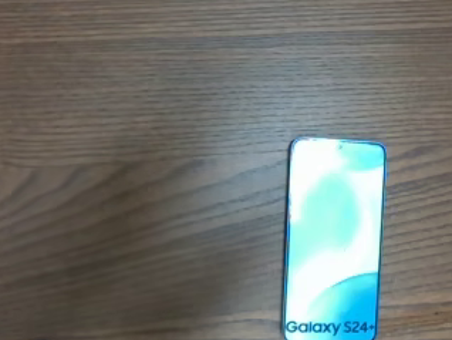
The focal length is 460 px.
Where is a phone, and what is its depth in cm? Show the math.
Pixel: (336, 175)
Edge pixels: (286, 240), (380, 245)
Span in pixels = sqrt((380 - 286)^2 + (245 - 240)^2) = 94 px
Actual span: about 7.4 cm
Depth = focal length * actual span / span in pixels = 460 * 7.4 / 94 = 36.2 cm
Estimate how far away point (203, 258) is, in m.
0.35
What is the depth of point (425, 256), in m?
0.38
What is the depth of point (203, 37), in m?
0.34
